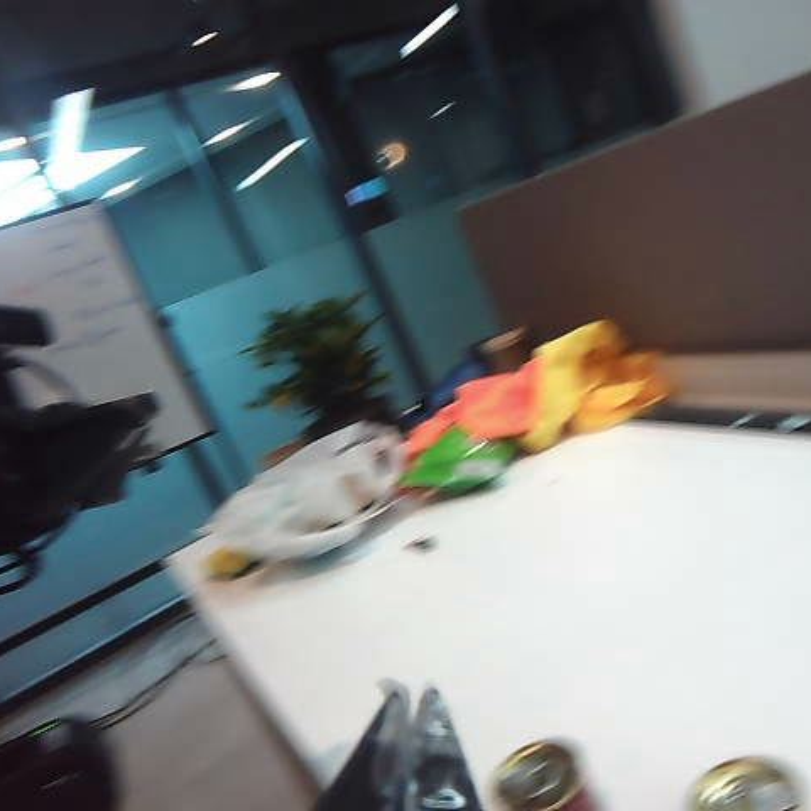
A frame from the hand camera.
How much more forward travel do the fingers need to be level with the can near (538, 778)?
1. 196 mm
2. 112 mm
1
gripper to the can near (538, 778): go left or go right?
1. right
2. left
1
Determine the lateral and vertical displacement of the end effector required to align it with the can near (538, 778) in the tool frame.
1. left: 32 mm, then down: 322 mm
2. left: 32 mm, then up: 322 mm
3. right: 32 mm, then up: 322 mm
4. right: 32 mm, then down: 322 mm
4
